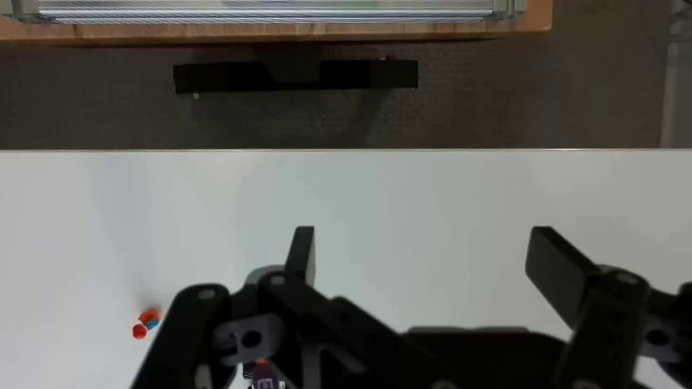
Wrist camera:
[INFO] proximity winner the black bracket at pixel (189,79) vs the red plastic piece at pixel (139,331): The red plastic piece.
